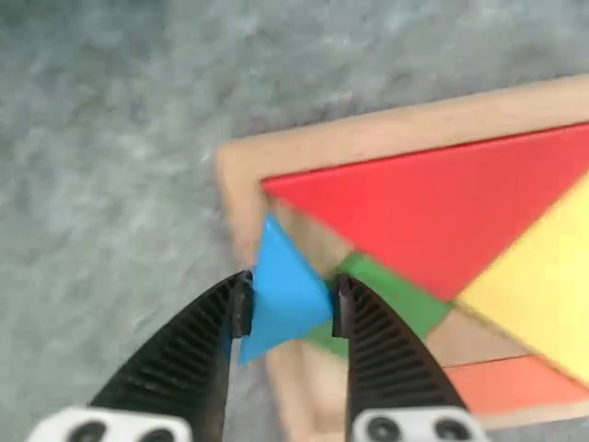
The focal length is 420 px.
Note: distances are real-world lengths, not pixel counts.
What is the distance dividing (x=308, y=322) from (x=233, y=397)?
65 millimetres

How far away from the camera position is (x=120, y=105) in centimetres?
11.4

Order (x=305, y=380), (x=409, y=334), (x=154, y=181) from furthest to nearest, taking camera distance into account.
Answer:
(x=305, y=380) → (x=154, y=181) → (x=409, y=334)

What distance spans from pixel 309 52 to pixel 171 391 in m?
0.086

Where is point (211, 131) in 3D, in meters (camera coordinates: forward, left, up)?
(0.117, 0.022, 0.024)

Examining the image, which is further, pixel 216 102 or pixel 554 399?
pixel 554 399

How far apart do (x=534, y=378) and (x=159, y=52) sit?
0.537ft

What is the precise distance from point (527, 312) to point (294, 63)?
0.354ft

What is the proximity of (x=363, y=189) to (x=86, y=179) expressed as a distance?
0.080 metres

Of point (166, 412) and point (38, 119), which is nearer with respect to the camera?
point (166, 412)

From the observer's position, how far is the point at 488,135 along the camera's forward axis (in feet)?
0.363

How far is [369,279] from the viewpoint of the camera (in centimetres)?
13.0

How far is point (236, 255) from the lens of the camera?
0.134 metres

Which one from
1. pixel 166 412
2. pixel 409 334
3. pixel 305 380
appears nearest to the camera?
pixel 166 412

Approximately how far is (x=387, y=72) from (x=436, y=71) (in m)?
0.013

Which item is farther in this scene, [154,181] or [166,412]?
[154,181]

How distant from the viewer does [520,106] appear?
4.22 inches

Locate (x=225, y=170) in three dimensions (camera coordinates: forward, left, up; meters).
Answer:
(0.115, 0.017, 0.012)

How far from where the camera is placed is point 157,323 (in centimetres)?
14.6

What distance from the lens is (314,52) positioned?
0.109 m

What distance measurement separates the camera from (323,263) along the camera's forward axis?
0.438 ft

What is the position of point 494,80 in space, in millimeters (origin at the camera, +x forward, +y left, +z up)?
(112, -55, 36)

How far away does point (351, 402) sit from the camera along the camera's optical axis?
8.2cm
